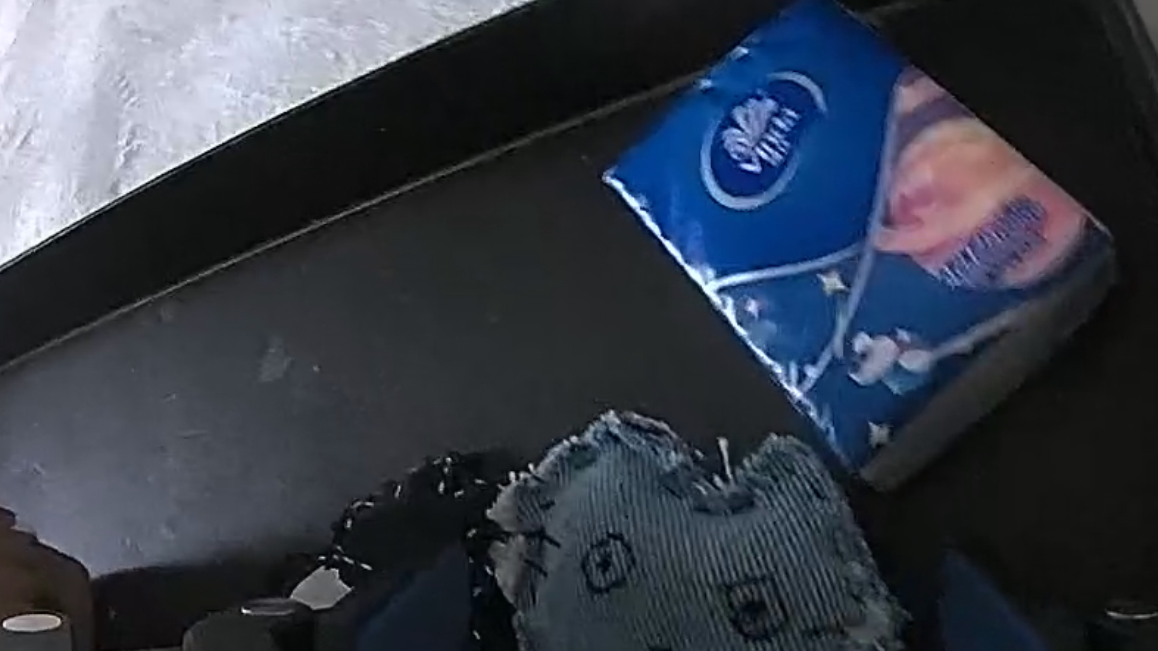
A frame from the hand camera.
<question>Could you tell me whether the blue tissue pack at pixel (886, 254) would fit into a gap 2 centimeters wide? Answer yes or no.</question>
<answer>No</answer>
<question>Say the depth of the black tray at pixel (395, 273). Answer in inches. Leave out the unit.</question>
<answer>8.4</answer>
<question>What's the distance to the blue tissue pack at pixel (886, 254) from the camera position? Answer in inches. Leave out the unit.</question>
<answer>5.8</answer>
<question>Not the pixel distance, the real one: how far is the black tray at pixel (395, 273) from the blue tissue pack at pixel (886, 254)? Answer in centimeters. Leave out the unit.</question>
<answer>10.8</answer>
